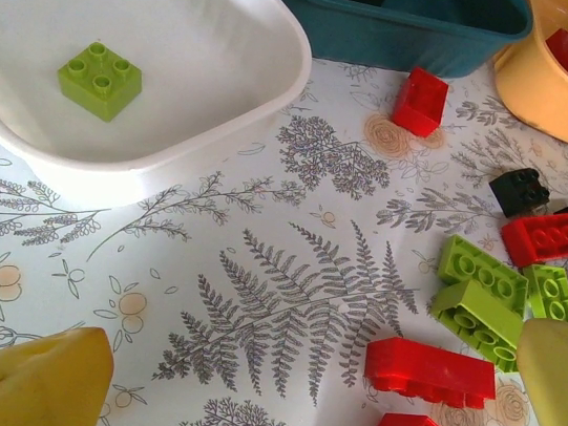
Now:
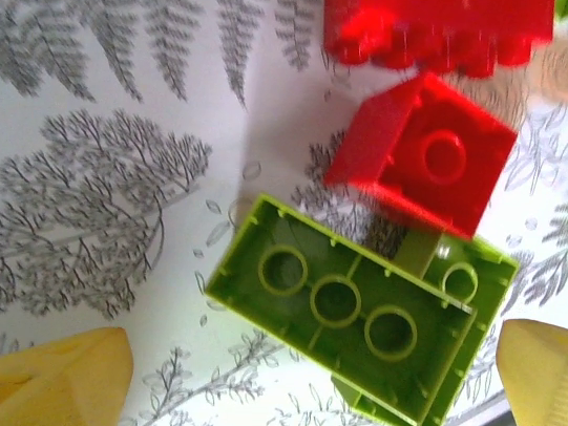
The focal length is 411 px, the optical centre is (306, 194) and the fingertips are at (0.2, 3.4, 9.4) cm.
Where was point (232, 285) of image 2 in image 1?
out of view
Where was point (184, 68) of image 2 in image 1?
[287, 378]
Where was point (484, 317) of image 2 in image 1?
out of view
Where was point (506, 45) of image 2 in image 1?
[469, 397]
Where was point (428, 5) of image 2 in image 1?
[427, 372]
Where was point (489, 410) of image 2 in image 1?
out of view
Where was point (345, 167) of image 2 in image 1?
out of view
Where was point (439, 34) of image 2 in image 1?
[432, 388]
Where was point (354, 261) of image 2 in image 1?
out of view
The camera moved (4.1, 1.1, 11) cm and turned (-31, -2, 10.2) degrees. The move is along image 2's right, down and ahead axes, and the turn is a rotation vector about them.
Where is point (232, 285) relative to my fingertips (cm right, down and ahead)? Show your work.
In image 1: out of view, so can't triangulate
Estimated depth ≈ 11.3 cm
Right of the camera = (x − centre x) × depth / focal length = (232 − 306) × 11.3 / 411 = -2.0 cm
Down from the camera = (y − centre y) × depth / focal length = (285 − 194) × 11.3 / 411 = 2.5 cm
From the fingertips = (right, down, depth) − fingertips = (-2.0, 2.5, 11.3) − (0.2, 3.4, 9.4) = (-2.2, -0.9, 1.9) cm
Would closing now pinch that exact spot? no
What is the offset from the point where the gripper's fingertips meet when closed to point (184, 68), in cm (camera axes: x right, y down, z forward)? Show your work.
In image 1: (287, 378)
Lens distortion: small
Without the rotation = (287, 378) rotated by (31, 2, -10.2) degrees = (314, 145)
Parallax in x = 314 − 184 = 130 px
Pixels from centre = 314 − 306 = 8 px
Depth = (focal length × move right − pixels from centre × move ahead) / parallax = (411 × 4.1 − 8 × 11) / 130 = (1685.1 − 88) / 130 = 1597.1 / 130 = 12.3 cm
Right of the camera = (x − centre x) × depth / focal length = (184 − 306) × 12.3 / 411 = -3.7 cm
Down from the camera = (y − centre y) × depth / focal length = (68 − 194) × 12.3 / 411 = -3.8 cm
From the fingertips = (right, down, depth) − fingertips = (-3.7, -3.8, 12.3) − (0.2, 3.4, 9.4) = (-3.9, -7.2, 2.9) cm
Would closing now pinch that exact spot? no
